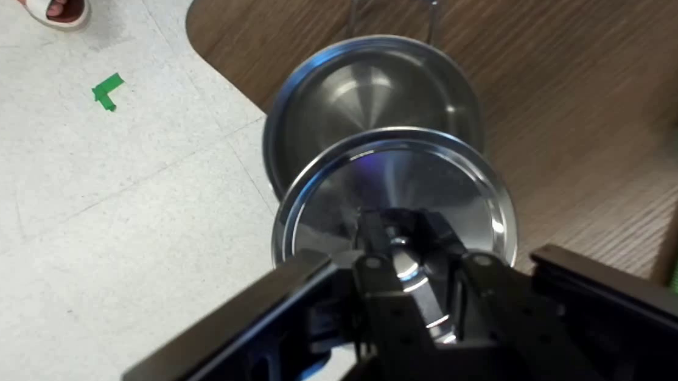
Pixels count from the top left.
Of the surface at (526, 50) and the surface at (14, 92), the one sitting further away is the surface at (14, 92).
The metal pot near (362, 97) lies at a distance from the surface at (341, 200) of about 5.4 cm.
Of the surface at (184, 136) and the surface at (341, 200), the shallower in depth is the surface at (341, 200).
